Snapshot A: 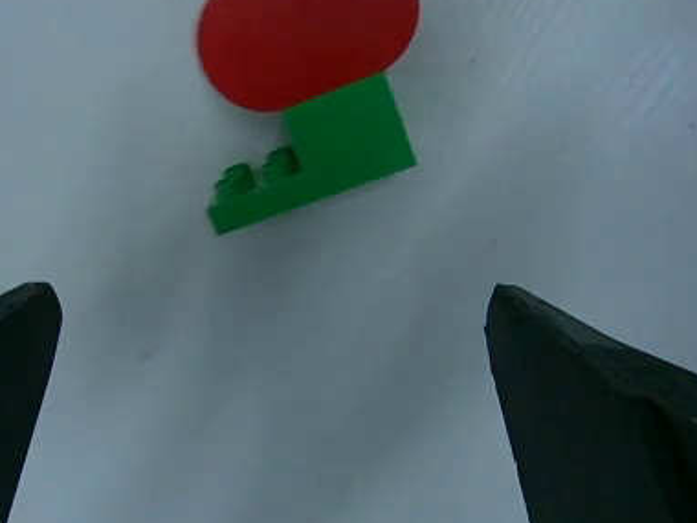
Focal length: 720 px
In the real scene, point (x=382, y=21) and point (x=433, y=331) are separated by 0.12 m, point to point.
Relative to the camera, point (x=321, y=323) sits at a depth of 0.26 m.
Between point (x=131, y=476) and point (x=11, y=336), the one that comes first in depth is point (x=11, y=336).
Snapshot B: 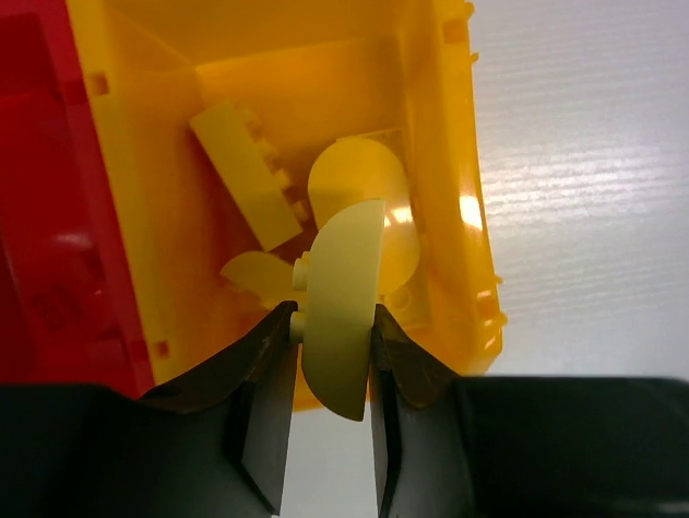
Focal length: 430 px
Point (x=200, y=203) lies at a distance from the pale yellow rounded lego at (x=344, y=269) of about 0.09 m.
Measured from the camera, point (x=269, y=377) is 0.09 m away.
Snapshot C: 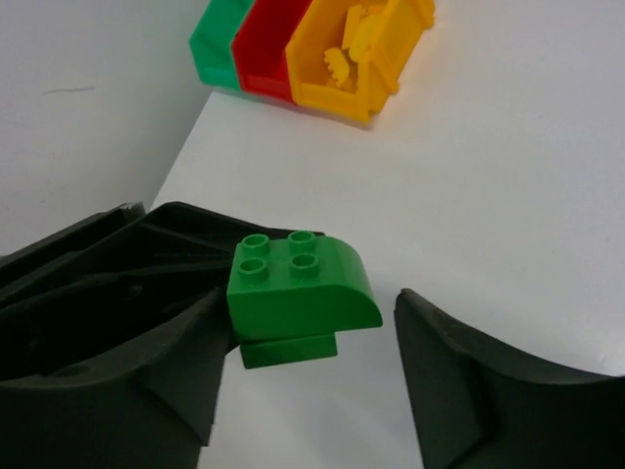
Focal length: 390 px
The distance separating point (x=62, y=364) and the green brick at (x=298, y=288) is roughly 0.08 m.
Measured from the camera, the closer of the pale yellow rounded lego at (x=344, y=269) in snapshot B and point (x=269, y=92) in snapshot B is the pale yellow rounded lego at (x=344, y=269) in snapshot B.
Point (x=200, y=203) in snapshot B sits 0.18 m from the camera.
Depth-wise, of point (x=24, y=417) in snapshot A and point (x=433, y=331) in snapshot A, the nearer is point (x=24, y=417) in snapshot A.
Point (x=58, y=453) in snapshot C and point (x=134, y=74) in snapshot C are 0.72 m apart.
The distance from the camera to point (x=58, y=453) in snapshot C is 0.05 m.
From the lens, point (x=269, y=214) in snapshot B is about 0.18 m away.
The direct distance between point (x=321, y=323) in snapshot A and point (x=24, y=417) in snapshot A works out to 0.14 m.
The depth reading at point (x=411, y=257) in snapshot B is 0.17 m.
